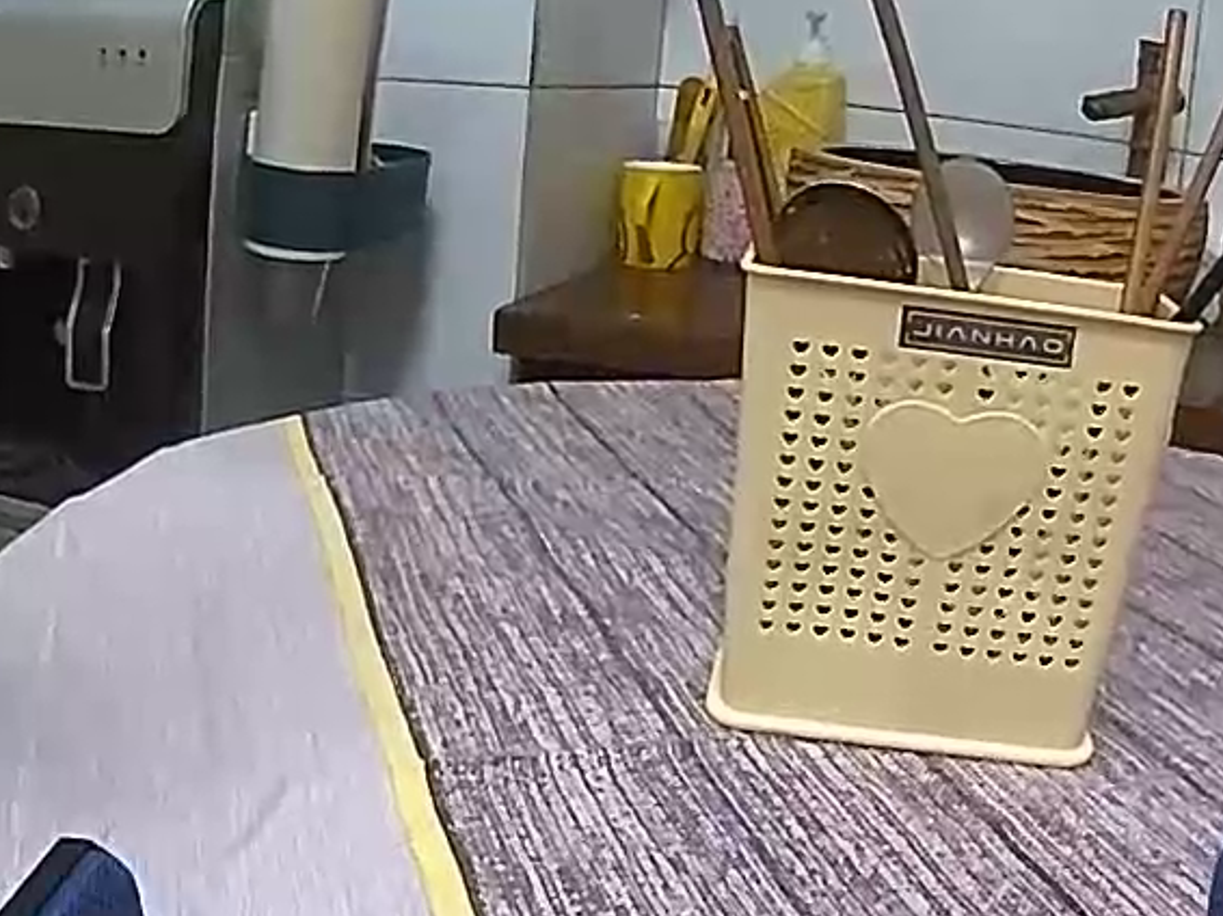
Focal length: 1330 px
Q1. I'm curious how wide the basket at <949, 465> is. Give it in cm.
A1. I'd say 12.8 cm.

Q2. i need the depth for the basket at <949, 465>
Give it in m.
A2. It's about 0.399 m away.

